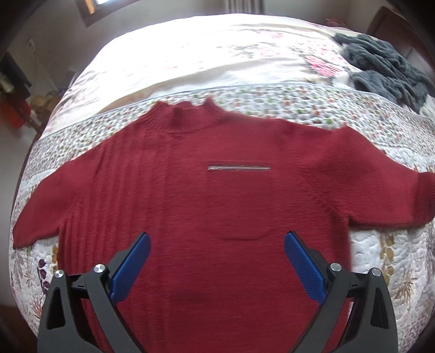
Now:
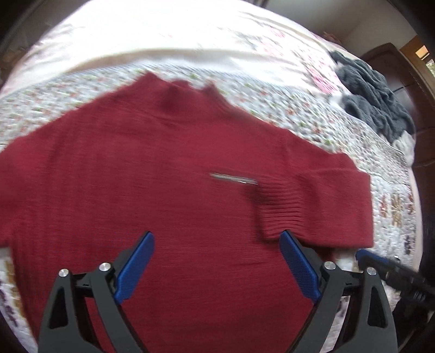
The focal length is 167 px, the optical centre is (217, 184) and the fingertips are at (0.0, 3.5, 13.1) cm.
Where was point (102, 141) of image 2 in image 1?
[131, 156]
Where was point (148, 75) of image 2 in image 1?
[158, 103]
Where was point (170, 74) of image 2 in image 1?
[176, 98]
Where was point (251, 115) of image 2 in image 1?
[246, 115]
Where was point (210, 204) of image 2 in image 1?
[210, 190]
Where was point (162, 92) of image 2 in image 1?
[169, 114]
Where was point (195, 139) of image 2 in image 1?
[197, 144]
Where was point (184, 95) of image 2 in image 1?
[186, 113]
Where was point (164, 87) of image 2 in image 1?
[170, 110]
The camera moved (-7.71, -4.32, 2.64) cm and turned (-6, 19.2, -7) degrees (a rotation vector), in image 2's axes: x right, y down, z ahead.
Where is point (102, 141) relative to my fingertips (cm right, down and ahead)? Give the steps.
Match in image 1: (131, 156)
Lens distortion: too large to triangulate
Estimated depth: about 16.2 cm
Right of the camera: about -13.8 cm
Down from the camera: about -5.2 cm
Offset = (right, down, depth) - fingertips = (-13.8, -5.2, 16.2) - (0.0, 3.5, 13.1) = (-13.8, -8.7, 3.1) cm
Would the fingertips close on that exact spot? no
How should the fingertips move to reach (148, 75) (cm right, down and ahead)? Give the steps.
Match in image 1: (158, 103)
Lens distortion: too large to triangulate
Estimated depth: about 19.7 cm
Right of the camera: about -10.4 cm
Down from the camera: about -16.5 cm
Offset = (right, down, depth) - fingertips = (-10.4, -16.5, 19.7) - (0.0, 3.5, 13.1) = (-10.4, -20.0, 6.6) cm
Would the fingertips close on that exact spot? no
